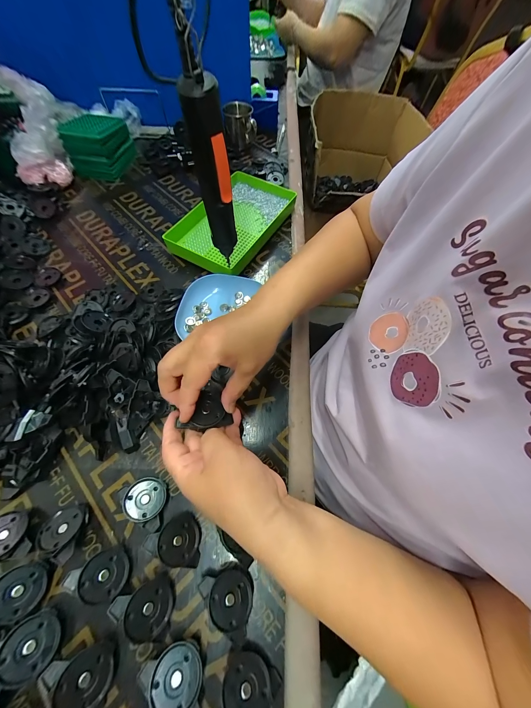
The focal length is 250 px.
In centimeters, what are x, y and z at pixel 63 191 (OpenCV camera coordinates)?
(-43.6, -35.1, 52.9)

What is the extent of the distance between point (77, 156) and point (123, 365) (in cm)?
51.3

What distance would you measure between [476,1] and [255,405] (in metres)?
2.865

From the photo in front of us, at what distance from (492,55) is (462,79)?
7.3 centimetres

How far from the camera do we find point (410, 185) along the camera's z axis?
24.6 centimetres

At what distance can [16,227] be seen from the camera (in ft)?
1.506

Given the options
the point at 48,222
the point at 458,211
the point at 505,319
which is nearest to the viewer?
the point at 505,319

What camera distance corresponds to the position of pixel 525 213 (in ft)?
0.488

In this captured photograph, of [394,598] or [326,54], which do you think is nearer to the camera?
[394,598]

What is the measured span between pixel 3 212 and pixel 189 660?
2.355ft

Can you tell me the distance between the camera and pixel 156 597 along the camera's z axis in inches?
9.46

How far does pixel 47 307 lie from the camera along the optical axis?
1.320ft

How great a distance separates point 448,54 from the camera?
5.617 ft

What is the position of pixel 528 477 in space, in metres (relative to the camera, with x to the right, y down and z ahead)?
(0.149, 0.070, 0.139)

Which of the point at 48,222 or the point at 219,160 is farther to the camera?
the point at 48,222

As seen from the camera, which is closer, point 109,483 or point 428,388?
point 428,388

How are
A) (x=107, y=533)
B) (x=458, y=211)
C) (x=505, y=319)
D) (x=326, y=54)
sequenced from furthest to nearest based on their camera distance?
(x=326, y=54) > (x=107, y=533) > (x=458, y=211) > (x=505, y=319)

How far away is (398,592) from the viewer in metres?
0.180

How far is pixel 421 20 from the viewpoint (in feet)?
5.394

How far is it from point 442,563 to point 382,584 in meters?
0.135

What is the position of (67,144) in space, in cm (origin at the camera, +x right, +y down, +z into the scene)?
(-40.5, -42.9, 50.2)

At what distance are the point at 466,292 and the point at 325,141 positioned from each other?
89.5 cm

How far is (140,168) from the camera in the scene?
0.584 metres
